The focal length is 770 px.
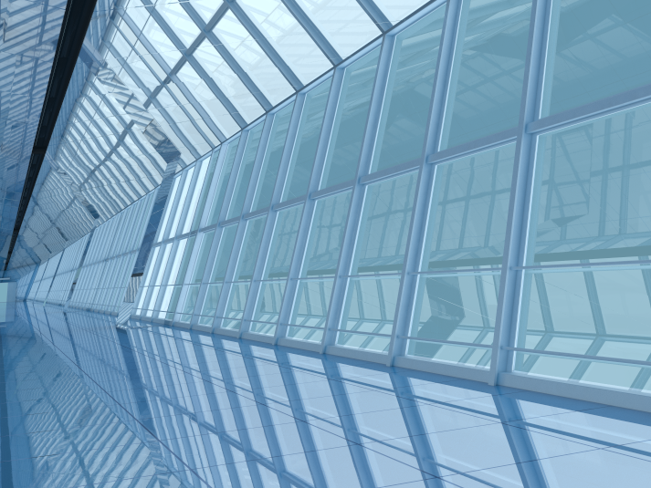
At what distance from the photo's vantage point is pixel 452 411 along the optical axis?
6.06 metres

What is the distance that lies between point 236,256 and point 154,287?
4.60m

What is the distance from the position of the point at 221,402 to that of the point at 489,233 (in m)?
33.5

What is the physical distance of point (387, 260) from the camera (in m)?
34.1

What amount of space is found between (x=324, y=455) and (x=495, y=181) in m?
36.7

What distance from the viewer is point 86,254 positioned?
38.4 metres

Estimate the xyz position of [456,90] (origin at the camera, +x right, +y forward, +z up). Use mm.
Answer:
(6920, 40409, 7893)

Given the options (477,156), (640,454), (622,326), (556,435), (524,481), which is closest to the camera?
(524,481)

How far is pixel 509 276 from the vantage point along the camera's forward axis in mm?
7340

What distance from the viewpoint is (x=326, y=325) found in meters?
11.0

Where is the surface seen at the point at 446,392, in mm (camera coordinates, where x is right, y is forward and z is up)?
(990, 6952, -1157)

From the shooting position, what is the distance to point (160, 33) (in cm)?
865

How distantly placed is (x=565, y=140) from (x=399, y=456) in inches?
1655

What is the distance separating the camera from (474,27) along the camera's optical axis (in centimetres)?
4277

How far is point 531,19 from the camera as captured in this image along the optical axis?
7.70 m

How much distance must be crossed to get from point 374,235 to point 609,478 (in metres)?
29.8

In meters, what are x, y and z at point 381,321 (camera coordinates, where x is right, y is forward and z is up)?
(2.26, 33.48, -2.94)

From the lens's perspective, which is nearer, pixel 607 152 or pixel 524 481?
pixel 524 481

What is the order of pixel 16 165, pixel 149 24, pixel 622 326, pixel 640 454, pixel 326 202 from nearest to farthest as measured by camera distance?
pixel 640 454, pixel 149 24, pixel 16 165, pixel 326 202, pixel 622 326

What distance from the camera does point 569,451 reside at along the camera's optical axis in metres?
4.65

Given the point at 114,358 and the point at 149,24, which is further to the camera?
the point at 114,358

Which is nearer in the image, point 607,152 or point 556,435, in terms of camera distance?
point 556,435

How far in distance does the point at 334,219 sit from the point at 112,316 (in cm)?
935
